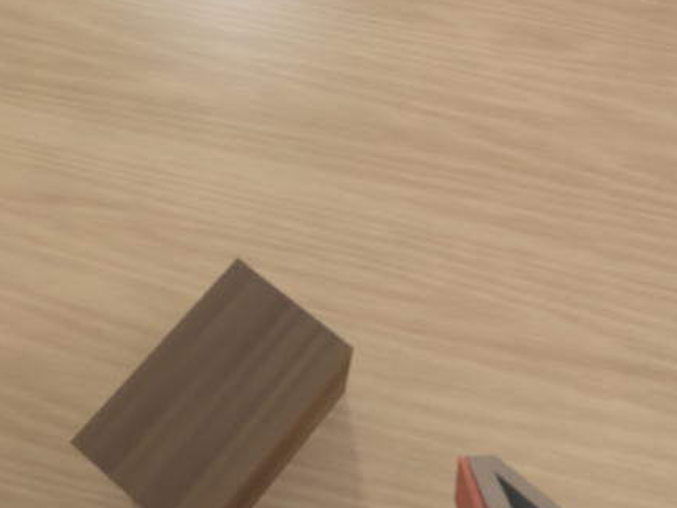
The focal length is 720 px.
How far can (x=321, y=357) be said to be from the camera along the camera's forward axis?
103mm

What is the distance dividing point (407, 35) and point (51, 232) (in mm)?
89

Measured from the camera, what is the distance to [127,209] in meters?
0.148

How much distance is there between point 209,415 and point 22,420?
5.2cm

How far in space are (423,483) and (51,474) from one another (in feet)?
0.220

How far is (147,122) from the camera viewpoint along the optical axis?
15.6cm

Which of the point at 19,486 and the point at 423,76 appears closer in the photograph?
the point at 19,486

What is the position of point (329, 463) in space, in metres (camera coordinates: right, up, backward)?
(-0.002, -0.038, -0.131)

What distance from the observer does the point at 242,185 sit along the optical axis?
5.93 inches

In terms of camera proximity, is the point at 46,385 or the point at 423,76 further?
the point at 423,76

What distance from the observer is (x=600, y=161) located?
0.155 m

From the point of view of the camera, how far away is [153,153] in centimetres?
15.3

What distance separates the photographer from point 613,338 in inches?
5.54

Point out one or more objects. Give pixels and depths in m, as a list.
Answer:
- block (218, 407): 0.100 m

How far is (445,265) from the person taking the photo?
145 millimetres

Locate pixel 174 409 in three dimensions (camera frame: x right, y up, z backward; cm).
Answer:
(-2.3, -2.2, -10.0)
